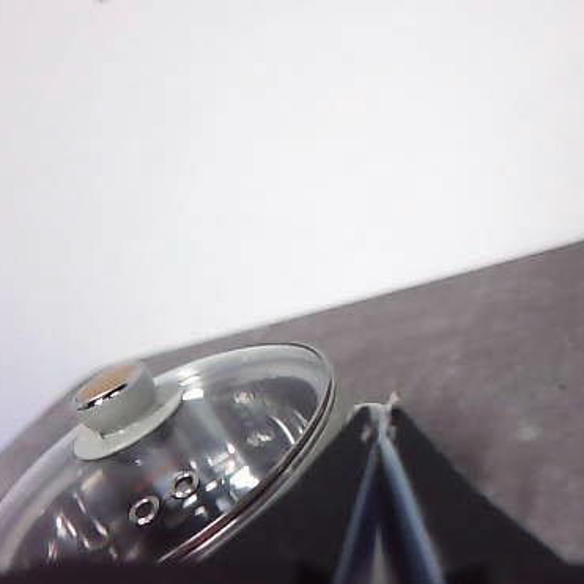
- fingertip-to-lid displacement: left: 12.5 centimetres; down: 17.4 centimetres; forward: 23.9 centimetres
